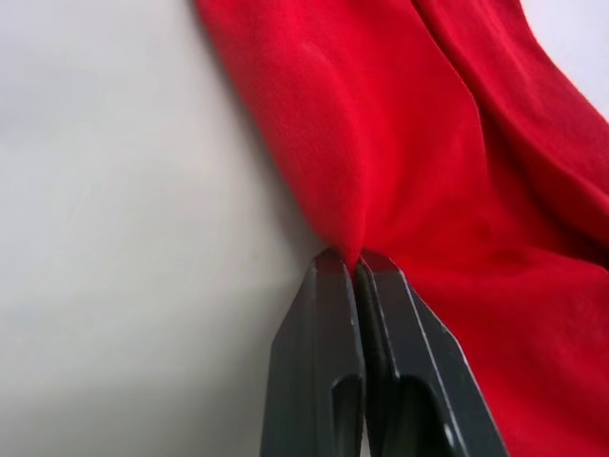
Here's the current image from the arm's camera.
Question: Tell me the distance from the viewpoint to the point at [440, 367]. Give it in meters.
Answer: I'd estimate 0.058 m.

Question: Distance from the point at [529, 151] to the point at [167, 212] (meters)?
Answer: Straight line: 0.119 m.

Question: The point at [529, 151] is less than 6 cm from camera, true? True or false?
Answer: false

